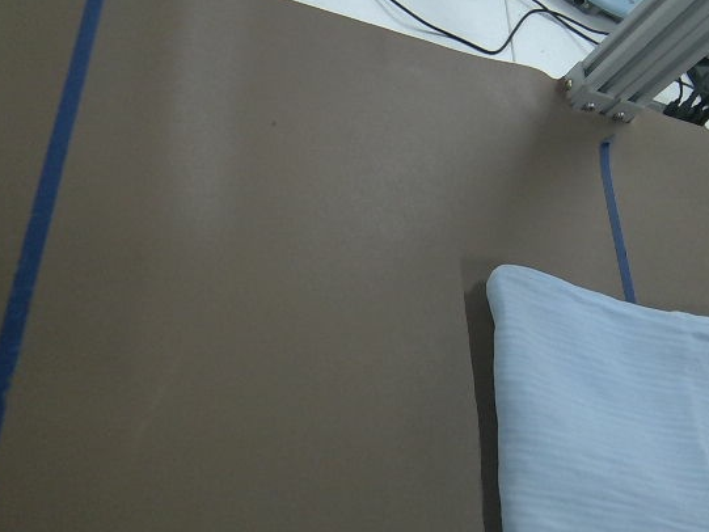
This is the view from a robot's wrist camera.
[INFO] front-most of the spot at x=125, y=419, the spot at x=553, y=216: spot at x=125, y=419
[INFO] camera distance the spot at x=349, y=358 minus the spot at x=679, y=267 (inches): -5
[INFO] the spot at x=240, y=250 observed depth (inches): 14
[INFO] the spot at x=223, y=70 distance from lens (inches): 16
